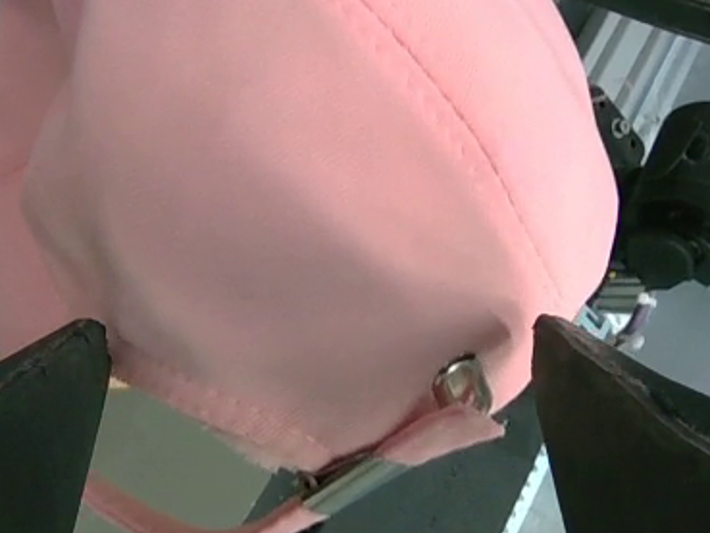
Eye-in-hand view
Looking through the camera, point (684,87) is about 22.9 in away.
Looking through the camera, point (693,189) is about 14.5 in away.
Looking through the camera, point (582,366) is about 4.9 in away.
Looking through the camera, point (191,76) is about 5.1 in away.
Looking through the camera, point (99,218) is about 5.3 in away.
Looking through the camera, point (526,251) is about 5.7 in away.
